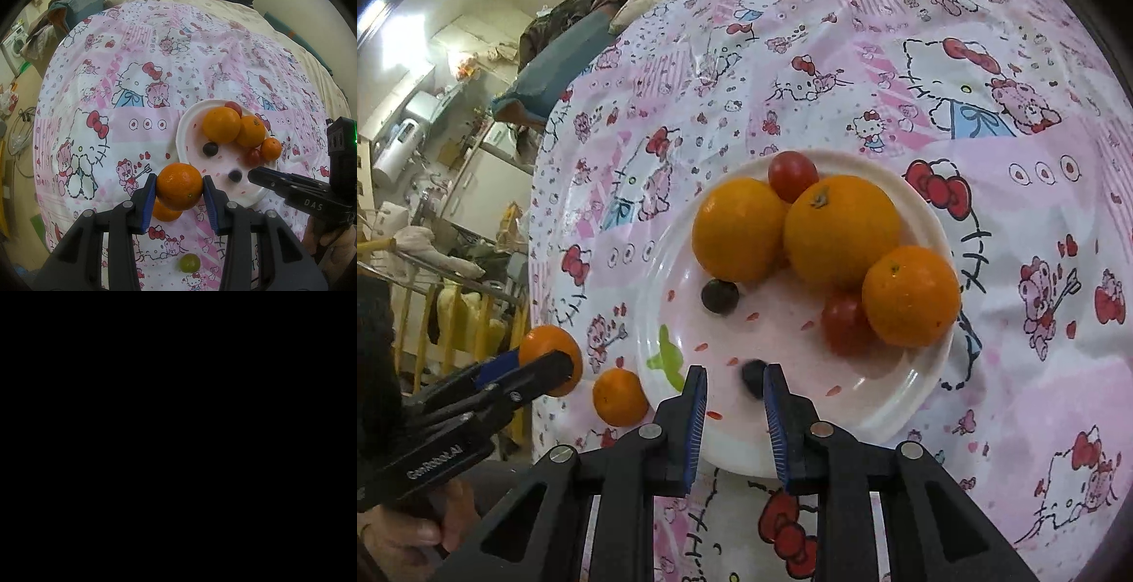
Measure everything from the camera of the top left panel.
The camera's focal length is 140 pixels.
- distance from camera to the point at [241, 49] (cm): 36
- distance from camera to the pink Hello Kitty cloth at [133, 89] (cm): 23
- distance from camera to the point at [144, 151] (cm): 20
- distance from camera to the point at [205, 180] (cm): 11
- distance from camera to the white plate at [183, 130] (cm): 21
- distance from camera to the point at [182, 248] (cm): 16
